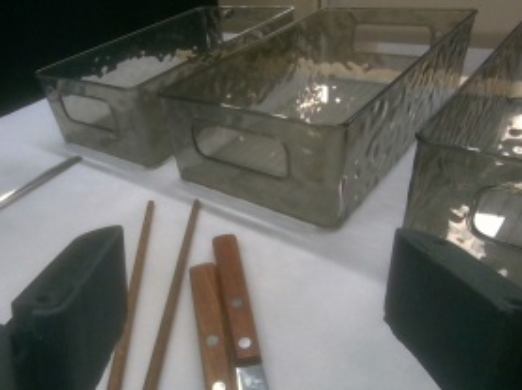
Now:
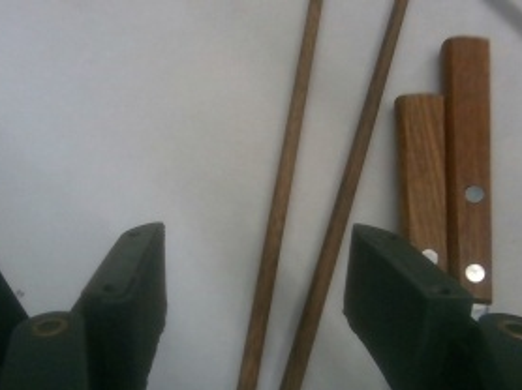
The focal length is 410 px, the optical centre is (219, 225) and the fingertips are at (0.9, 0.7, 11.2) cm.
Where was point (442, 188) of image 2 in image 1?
[217, 304]
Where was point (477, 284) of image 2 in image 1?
[246, 349]
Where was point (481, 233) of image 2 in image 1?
[245, 321]
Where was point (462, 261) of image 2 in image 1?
[236, 338]
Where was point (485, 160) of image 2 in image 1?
[242, 285]
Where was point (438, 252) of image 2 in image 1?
[218, 336]
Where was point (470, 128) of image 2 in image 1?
[230, 272]
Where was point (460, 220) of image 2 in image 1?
[231, 317]
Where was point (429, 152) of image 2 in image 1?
[206, 288]
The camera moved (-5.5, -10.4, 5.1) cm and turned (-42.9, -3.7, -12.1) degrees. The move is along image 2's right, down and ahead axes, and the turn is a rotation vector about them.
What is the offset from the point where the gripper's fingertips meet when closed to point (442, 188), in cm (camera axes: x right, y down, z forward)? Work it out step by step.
In image 1: (217, 304)
Lens distortion: small
Without the rotation = (217, 304) rotated by (42.9, 3.7, 12.1) degrees = (265, -28)
Disparity in y = -28 − 188 = -216 px
Pixels from centre = -28 − 225 = -253 px
Depth = (focal length × move down − pixels from centre × move ahead) / disparity = (410 × (-10.4) − (-253) × 5.1) / (-216) = (-4264 − (-1290.3)) / (-216) = -2973.7 / (-216) = 13.8 cm
Right of the camera = (x − centre x) × depth / focal length = (442 − 219) × 13.8 / 410 = 7.5 cm
Down from the camera = (y − centre y) × depth / focal length = (188 − 225) × 13.8 / 410 = -1.2 cm
Offset = (right, down, depth) − fingertips = (7.5, -1.2, 13.8) − (0.9, 0.7, 11.2) = (6.6, -1.9, 2.6) cm
Between the fingers? no
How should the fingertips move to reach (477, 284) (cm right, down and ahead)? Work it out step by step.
In image 1: (246, 349)
Lens distortion: small
Without the rotation = (246, 349) rotated by (42.9, 3.7, 12.1) degrees = (283, 33)
Disparity in y = 33 − 284 = -251 px
Pixels from centre = 33 − 225 = -192 px
Depth = (focal length × move down − pixels from centre × move ahead) / disparity = (410 × (-10.4) − (-192) × 5.1) / (-251) = (-4264 − (-979.2)) / (-251) = -3284.8 / (-251) = 13.1 cm
Right of the camera = (x − centre x) × depth / focal length = (477 − 219) × 13.1 / 410 = 8.2 cm
Down from the camera = (y − centre y) × depth / focal length = (284 − 225) × 13.1 / 410 = 1.9 cm
Offset = (right, down, depth) − fingertips = (8.2, 1.9, 13.1) − (0.9, 0.7, 11.2) = (7.3, 1.2, 1.9) cm
Between the fingers? no
